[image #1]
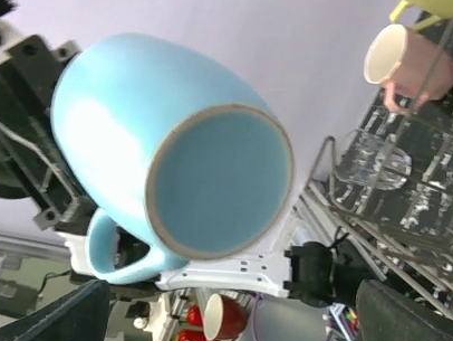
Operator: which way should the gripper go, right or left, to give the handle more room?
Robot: Right
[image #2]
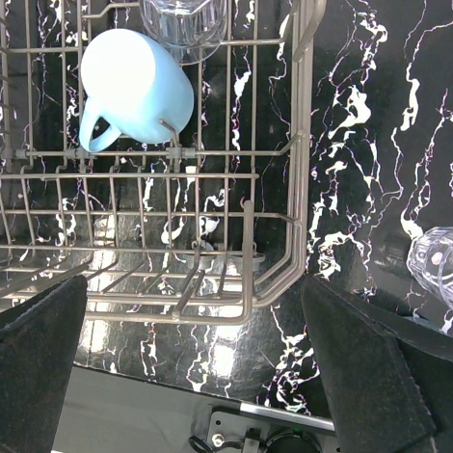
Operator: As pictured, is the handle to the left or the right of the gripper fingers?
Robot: Left
